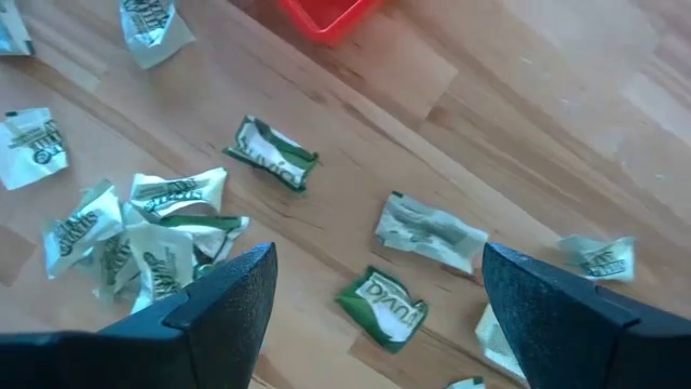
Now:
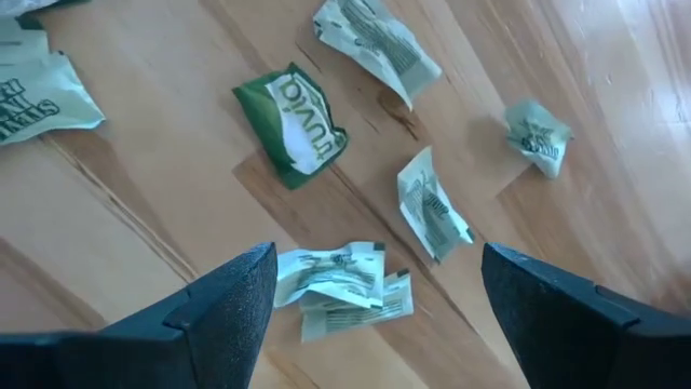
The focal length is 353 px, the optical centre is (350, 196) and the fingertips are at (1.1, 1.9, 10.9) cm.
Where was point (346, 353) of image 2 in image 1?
out of view
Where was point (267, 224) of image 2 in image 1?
[383, 382]
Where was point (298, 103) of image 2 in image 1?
[382, 296]
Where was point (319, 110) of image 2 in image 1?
[399, 297]
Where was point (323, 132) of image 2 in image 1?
[406, 310]
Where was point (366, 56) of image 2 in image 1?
[423, 247]
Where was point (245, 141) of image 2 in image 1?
[351, 329]
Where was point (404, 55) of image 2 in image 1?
[453, 234]
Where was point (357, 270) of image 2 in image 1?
out of view
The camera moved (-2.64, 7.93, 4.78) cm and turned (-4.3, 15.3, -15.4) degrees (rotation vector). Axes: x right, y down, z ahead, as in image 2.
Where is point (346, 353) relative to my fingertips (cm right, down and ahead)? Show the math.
Match in image 1: out of view, so can't triangulate
Estimated depth: about 19.4 cm
Right of the camera = (x - centre x) * depth / focal length = (346 - 350) * 19.4 / 353 = -0.2 cm
Down from the camera = (y - centre y) * depth / focal length = (353 - 196) * 19.4 / 353 = 8.6 cm
From the fingertips = (right, down, depth) - fingertips = (-0.2, 8.6, 19.4) - (1.1, 1.9, 10.9) = (-1.3, 6.7, 8.5) cm
Between the fingers? no
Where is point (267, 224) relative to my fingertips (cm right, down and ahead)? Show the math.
Match in image 1: (383, 382)
Lens distortion: small
Corrected for the turn = (383, 382) rotated by (4.3, -15.3, 15.4) degrees = (242, 344)
Disparity in y = 344 - 224 = 120 px
Pixels from centre = 344 - 196 = 148 px
Depth = (focal length * move down - pixels from centre * move ahead) / disparity = (353 * 7.93 - 148 * 4.78) / 120 = (2799.29 - 707.44) / 120 = 2091.85 / 120 = 17.4 cm
Right of the camera = (x - centre x) * depth / focal length = (267 - 350) * 17.4 / 353 = -4.1 cm
Down from the camera = (y - centre y) * depth / focal length = (224 - 196) * 17.4 / 353 = 1.4 cm
From the fingertips = (right, down, depth) - fingertips = (-4.1, 1.4, 17.4) - (1.1, 1.9, 10.9) = (-5.2, -0.5, 6.5) cm
Between the fingers? no
